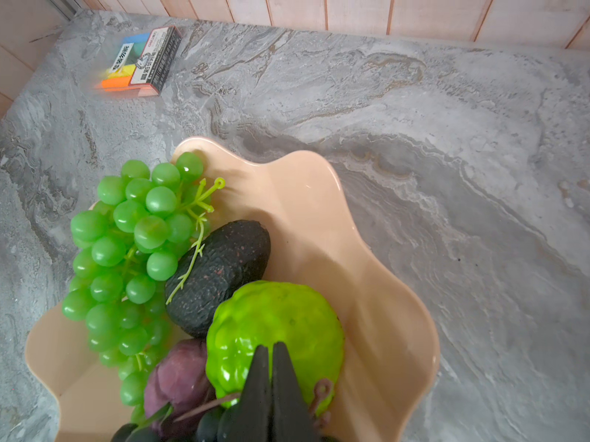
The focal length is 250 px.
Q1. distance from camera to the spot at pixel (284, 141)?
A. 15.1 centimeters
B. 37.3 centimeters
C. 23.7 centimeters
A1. C

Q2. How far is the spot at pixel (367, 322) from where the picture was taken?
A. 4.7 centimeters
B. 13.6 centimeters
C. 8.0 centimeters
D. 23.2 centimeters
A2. B

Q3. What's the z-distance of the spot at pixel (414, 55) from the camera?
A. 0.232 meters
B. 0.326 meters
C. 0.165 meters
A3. A

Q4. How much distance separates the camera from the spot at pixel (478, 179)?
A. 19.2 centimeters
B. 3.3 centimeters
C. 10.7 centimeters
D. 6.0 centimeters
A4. A

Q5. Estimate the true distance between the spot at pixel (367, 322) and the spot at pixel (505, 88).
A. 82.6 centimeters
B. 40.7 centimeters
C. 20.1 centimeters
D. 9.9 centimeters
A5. C

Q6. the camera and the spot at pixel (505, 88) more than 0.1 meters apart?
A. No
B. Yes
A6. B

